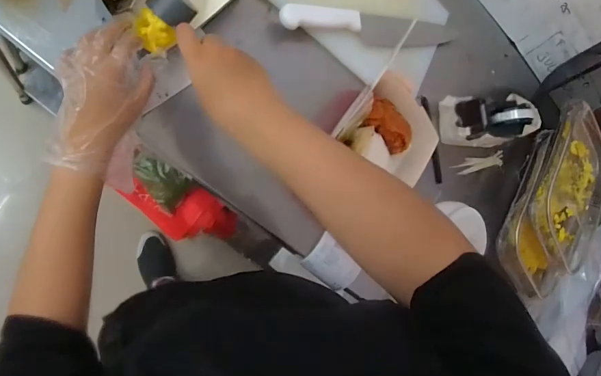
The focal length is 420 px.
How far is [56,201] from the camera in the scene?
0.34 metres

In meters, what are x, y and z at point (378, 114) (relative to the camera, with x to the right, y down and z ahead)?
(0.106, -0.093, 0.550)

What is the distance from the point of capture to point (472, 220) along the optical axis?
0.65m

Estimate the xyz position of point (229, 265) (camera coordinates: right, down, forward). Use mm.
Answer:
(-215, 246, 1302)

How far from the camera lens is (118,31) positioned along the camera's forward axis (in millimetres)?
383

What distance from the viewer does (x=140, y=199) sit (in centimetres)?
103.8

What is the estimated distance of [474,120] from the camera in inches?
24.45

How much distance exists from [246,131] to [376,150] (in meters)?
0.24

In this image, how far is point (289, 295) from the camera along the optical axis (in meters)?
1.63

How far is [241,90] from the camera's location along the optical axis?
0.36m

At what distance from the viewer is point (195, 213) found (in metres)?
1.08

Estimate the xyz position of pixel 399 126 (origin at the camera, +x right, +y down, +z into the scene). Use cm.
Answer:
(13.7, -7.8, 55.8)

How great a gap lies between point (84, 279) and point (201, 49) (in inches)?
10.18

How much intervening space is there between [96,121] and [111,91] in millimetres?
33

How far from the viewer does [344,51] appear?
0.57 meters
